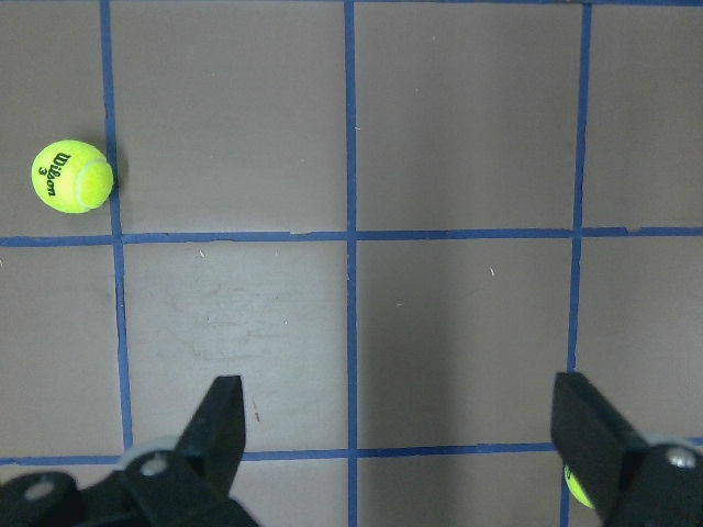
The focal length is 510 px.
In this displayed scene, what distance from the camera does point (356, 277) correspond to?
0.535 metres

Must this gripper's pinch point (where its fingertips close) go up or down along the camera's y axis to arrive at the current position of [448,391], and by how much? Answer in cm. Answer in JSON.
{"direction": "down", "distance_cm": 10.1}

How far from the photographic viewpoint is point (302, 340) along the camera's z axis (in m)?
0.539

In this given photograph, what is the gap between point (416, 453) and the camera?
559mm

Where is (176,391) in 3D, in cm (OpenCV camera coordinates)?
(-19.3, 13.6, 53.8)

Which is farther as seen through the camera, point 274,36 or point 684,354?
point 684,354

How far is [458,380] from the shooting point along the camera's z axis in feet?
1.811

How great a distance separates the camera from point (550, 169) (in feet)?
1.750

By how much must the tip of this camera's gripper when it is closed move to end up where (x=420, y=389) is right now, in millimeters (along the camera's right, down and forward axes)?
(52, 98, 392)

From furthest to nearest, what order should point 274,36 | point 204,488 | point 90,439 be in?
1. point 90,439
2. point 274,36
3. point 204,488

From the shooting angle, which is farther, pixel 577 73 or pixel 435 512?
pixel 435 512

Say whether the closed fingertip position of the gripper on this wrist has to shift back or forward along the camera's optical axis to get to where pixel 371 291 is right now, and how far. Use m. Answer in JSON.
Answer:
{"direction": "forward", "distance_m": 0.378}

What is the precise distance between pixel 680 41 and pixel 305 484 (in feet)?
2.003

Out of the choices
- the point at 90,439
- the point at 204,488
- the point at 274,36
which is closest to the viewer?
the point at 204,488

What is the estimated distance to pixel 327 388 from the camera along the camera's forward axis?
546 millimetres

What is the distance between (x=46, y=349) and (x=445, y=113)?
475 mm

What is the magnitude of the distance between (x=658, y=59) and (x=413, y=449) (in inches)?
19.03

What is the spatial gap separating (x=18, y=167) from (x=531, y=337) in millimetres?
552

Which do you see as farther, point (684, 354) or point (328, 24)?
point (684, 354)

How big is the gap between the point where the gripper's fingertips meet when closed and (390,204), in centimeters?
38.3

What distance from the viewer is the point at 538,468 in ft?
1.858

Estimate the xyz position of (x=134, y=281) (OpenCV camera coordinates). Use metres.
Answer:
(-0.231, 0.020, 0.524)

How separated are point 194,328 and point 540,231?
1.231ft

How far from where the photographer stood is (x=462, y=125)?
524 mm

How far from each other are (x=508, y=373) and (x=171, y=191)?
40.0 centimetres

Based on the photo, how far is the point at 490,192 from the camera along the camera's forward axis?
533 millimetres

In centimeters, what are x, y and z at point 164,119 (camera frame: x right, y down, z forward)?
(-19.5, -14.2, 50.9)
